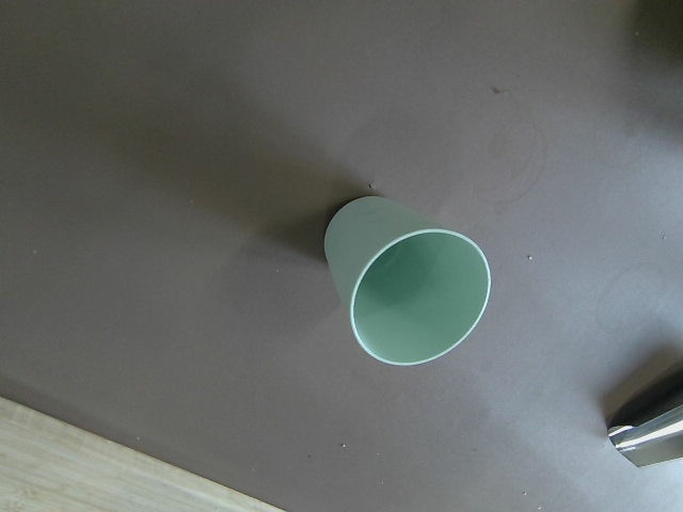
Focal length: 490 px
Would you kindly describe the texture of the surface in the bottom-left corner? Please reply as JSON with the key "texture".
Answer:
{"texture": "wood grain"}
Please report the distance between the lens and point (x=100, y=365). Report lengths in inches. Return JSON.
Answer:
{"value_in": 11.8}
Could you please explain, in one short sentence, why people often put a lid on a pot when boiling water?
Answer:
A lid traps heat, so the water boils faster.
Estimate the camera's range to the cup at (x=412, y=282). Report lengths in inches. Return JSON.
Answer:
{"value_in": 12.0}
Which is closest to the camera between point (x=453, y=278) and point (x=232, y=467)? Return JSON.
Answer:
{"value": "point (x=453, y=278)"}
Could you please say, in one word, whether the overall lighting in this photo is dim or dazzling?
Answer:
Dim
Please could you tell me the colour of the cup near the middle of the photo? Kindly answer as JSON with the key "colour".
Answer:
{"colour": "pale green"}
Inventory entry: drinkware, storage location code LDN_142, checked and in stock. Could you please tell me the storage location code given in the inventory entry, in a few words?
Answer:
Location code LDN_142
